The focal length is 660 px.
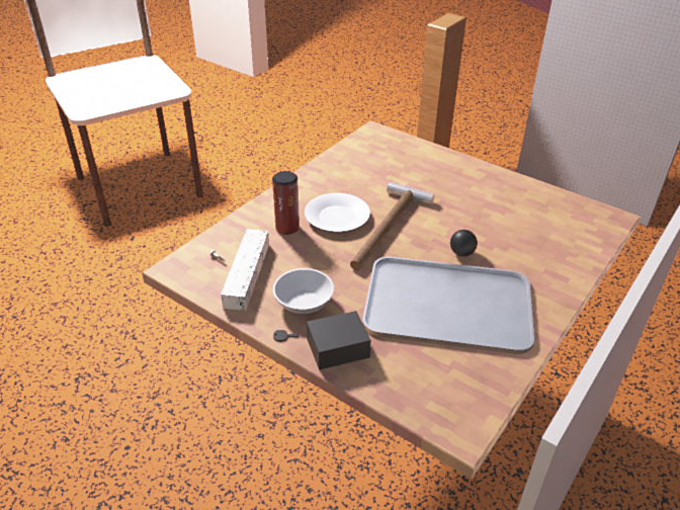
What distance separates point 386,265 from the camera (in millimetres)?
1350

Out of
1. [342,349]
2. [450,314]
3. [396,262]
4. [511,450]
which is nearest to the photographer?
[342,349]

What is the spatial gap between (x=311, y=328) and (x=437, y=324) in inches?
9.50

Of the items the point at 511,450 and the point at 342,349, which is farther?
the point at 511,450

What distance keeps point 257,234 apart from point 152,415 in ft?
2.592

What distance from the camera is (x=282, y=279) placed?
127.4 cm

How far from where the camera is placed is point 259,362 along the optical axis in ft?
6.648

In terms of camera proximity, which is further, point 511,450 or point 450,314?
point 511,450

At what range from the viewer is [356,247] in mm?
1400

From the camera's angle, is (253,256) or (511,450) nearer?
(253,256)

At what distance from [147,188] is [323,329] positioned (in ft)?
5.998

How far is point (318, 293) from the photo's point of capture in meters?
1.279

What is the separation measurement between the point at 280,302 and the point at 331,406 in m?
0.775

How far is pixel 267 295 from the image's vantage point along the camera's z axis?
128.1 cm

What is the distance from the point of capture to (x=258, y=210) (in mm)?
1499

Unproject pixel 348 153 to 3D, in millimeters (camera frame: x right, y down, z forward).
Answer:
(22, -261, 1699)

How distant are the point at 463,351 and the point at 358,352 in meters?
0.191

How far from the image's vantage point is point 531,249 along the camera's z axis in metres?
1.401

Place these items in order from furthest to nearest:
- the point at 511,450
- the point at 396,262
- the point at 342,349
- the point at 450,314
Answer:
the point at 511,450, the point at 396,262, the point at 450,314, the point at 342,349

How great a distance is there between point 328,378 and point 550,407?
1.031 m

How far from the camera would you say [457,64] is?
8.284ft

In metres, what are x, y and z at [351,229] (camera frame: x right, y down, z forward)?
(0.025, -0.055, 1.421)

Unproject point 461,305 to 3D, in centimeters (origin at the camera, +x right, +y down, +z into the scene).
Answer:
(23.3, 9.6, 126.2)
